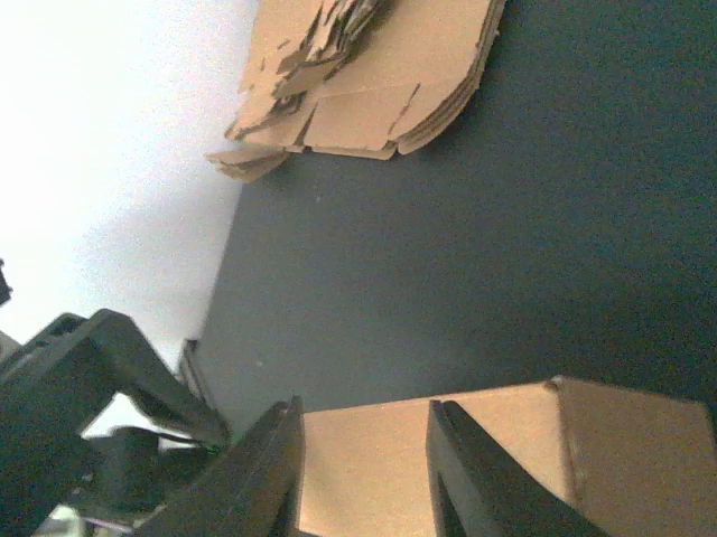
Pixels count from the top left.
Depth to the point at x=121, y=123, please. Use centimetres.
66.0 cm
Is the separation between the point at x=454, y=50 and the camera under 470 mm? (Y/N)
Y
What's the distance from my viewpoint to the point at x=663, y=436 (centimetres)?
13.7 cm
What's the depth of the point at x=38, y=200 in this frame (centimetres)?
63.6 cm
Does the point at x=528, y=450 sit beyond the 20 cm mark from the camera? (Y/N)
N
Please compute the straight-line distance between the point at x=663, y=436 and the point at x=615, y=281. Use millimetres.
80 mm
